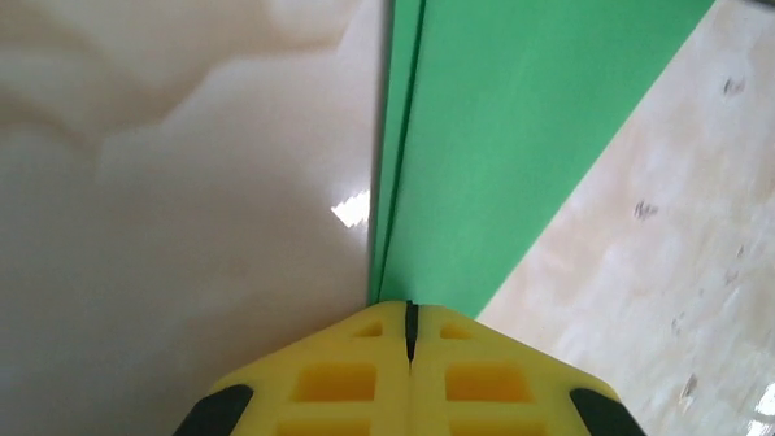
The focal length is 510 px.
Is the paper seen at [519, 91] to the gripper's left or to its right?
right
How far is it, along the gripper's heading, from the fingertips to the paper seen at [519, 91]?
1.0 inches
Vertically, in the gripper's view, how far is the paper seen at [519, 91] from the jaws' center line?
up 1.5 inches
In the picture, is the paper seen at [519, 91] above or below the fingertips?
above
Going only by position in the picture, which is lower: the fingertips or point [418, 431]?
point [418, 431]
